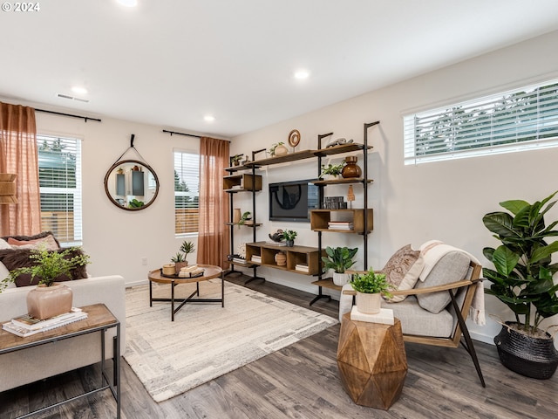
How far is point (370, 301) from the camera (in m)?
1.917
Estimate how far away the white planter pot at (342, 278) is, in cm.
335.9
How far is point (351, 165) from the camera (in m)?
3.436
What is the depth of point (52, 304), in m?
1.661
